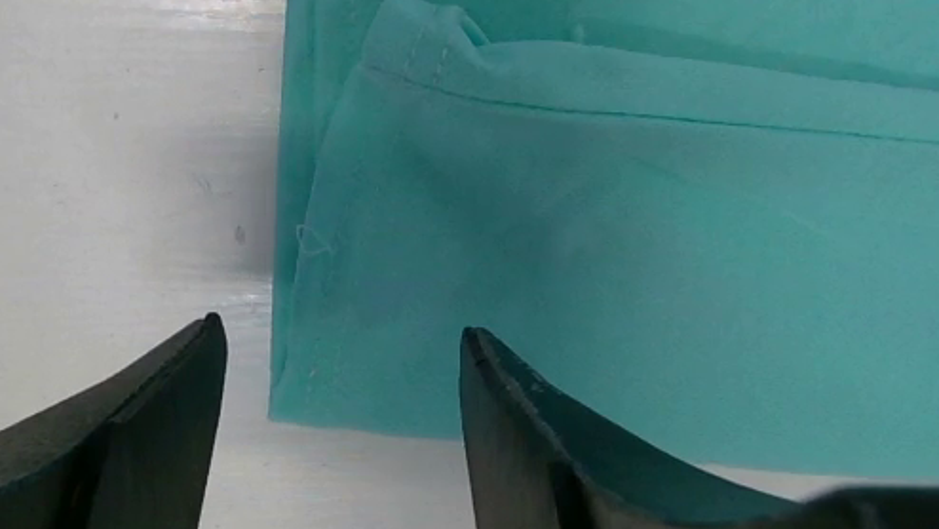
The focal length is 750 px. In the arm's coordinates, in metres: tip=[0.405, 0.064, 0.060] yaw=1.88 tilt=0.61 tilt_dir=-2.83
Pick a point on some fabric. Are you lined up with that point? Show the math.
Fabric: pixel (652, 204)
Going straight down, the gripper lands at: (348, 280)
Error right in the image: about 0.076 m
Error up in the image: about 0.020 m
Image right, in the arm's axes = (cos(yaw), sin(yaw)) = (cos(1.88), sin(1.88)) = (-0.304, 0.953)
Image up, in the arm's axes = (-sin(yaw), cos(yaw)) = (-0.953, -0.304)
Move = error right * image right + error up * image up = 0.076 * (-0.304, 0.953) + 0.020 * (-0.953, -0.304) = (-0.042, 0.066) m
Target = tip + move = (0.405, 0.064) + (-0.042, 0.066) = (0.363, 0.130) m
Length of the move = sqrt((-0.042)^2 + 0.066^2) = 0.078 m
Lined up (within 0.02 m)? 0.078 >= 0.02, so no
